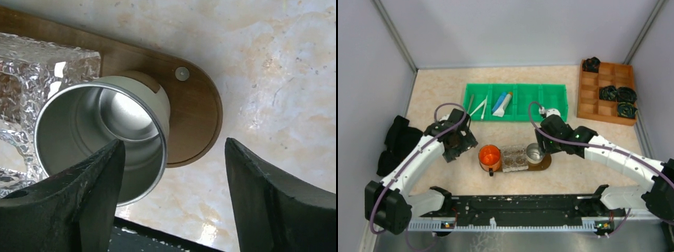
The metal cup @ (101, 131) sits 72 mm from the gripper's fingertips.
